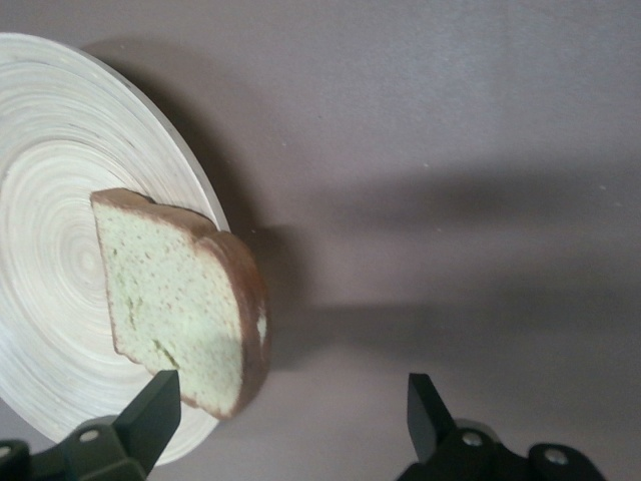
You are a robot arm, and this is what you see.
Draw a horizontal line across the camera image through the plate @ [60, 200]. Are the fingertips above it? no
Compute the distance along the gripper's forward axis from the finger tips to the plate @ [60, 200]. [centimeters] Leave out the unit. 13.3
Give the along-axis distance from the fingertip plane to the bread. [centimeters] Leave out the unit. 4.8
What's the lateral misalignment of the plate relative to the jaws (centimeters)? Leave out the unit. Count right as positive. -18.3
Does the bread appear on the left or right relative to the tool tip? left
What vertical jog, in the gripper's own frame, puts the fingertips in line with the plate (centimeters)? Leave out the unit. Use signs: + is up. +7.6
